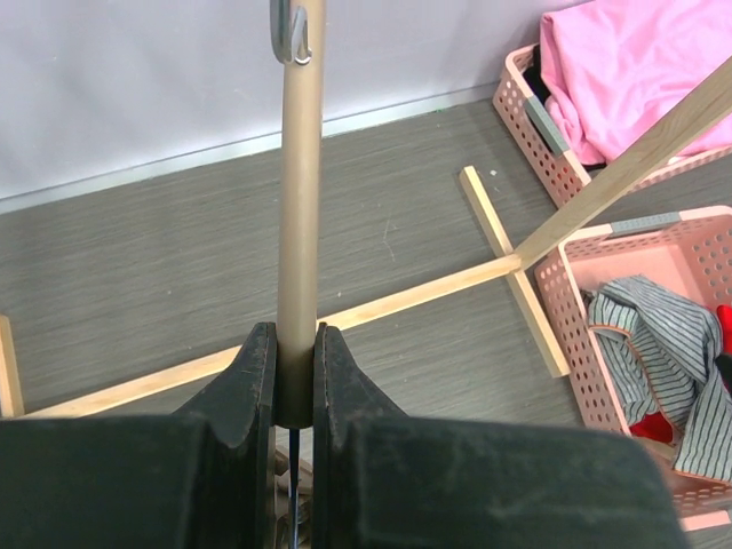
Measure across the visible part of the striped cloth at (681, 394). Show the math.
Physical size ~ 20.2 cm
Endpoints: (636, 277), (714, 479)
Size in pixels = sqrt((714 - 636)**2 + (479 - 277)**2) = 217 px
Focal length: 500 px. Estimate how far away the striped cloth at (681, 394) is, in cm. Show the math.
Depth = focal length * physical size / size in pixels = 500 * 20.2 / 217 = 46.5 cm
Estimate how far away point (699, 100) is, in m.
0.30
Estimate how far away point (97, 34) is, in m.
0.46
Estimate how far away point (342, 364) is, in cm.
10.7
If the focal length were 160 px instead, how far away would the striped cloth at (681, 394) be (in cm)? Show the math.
Depth = focal length * physical size / size in pixels = 160 * 20.2 / 217 = 14.9 cm
